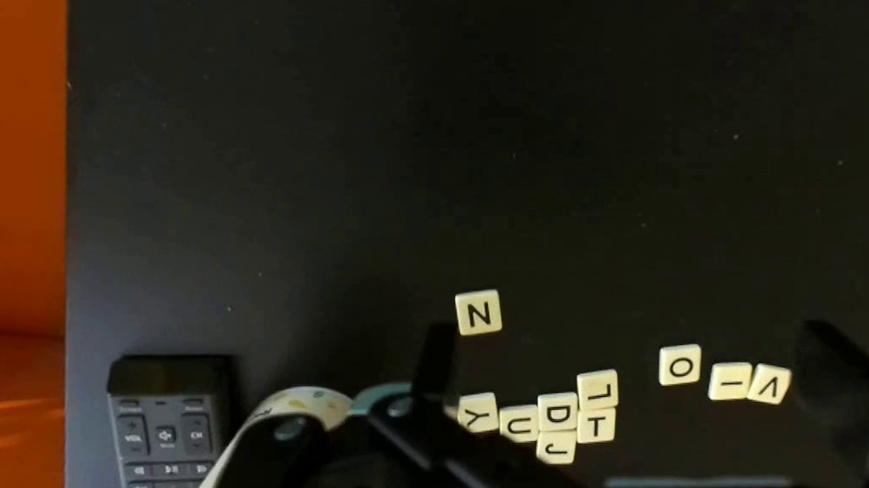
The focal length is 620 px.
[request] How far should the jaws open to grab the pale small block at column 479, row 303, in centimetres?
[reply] 1.9
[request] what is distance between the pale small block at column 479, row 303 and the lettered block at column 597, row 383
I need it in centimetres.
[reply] 7.1
